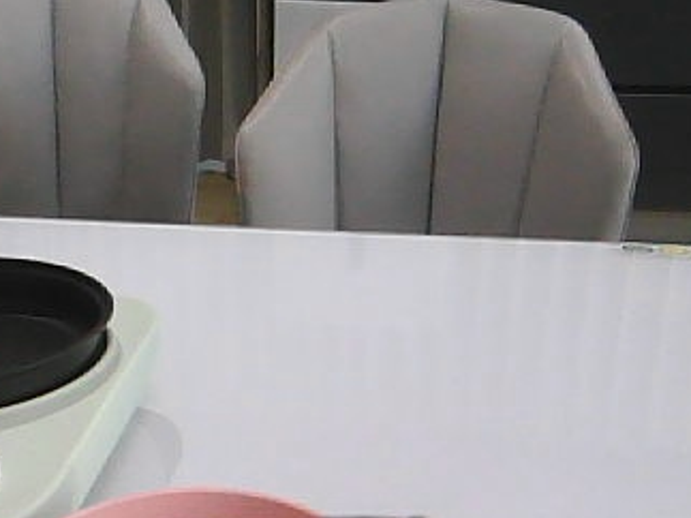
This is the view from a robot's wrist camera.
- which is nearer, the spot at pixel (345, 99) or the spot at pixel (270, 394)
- The spot at pixel (270, 394).
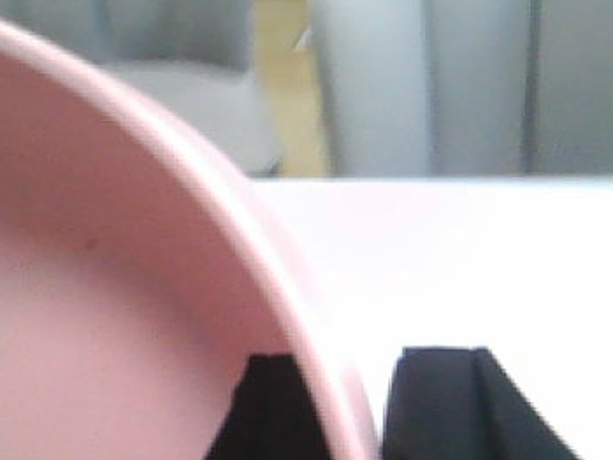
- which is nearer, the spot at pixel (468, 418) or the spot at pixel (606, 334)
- The spot at pixel (468, 418).
